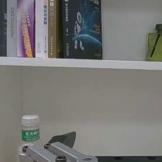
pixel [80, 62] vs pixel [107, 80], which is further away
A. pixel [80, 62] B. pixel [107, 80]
B
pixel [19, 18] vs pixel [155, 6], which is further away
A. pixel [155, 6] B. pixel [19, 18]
A
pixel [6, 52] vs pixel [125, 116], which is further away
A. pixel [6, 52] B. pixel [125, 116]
B
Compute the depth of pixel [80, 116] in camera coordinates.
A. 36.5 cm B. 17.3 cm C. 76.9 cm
C
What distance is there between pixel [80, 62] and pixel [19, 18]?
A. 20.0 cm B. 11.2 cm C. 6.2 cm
A
